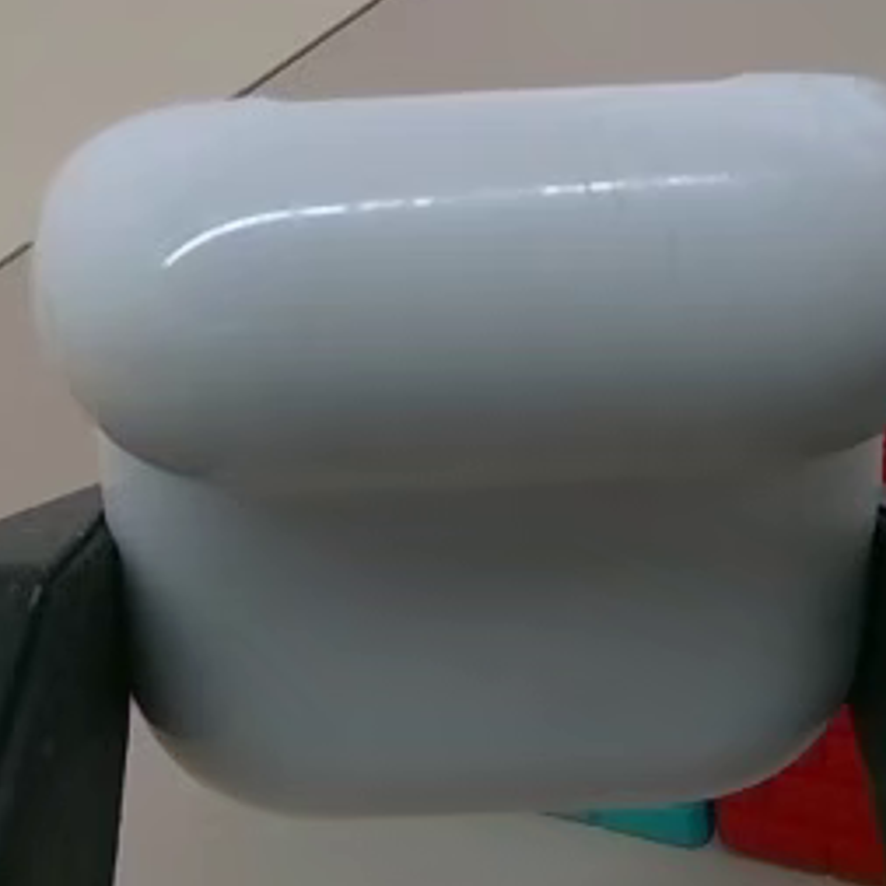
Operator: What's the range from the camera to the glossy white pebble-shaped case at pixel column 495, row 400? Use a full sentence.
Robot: From where the picture was taken, the glossy white pebble-shaped case at pixel column 495, row 400 is about 0.073 m away.
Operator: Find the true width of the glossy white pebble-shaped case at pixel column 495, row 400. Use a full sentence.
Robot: In reality, the glossy white pebble-shaped case at pixel column 495, row 400 is 0.046 m wide.
